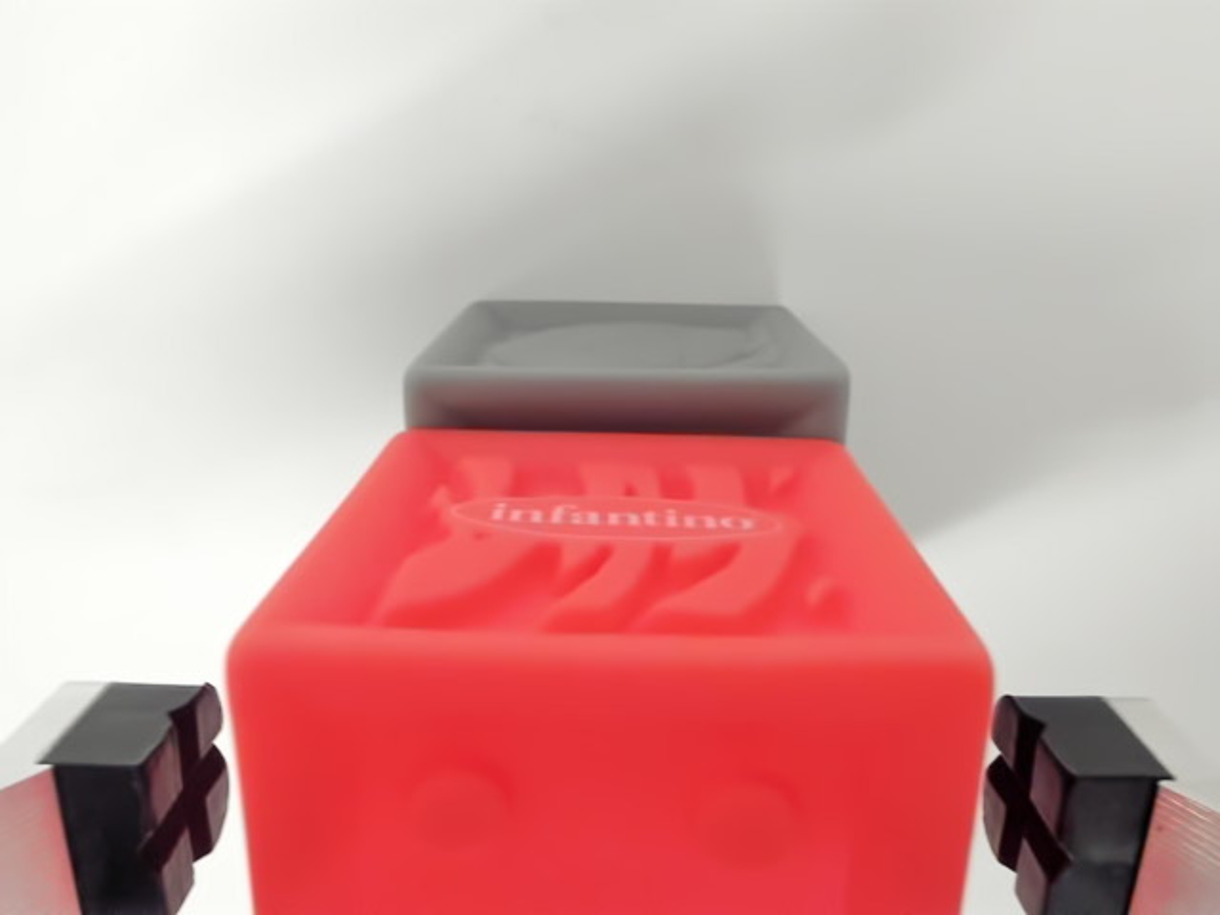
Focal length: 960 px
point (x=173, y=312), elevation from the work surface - 0 mm
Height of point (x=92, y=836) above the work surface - 87 mm
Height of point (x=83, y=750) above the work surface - 84 mm
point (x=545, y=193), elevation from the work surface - 0 mm
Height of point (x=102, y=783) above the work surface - 86 mm
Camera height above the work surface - 165 mm
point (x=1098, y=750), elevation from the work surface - 78 mm
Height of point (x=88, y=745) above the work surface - 83 mm
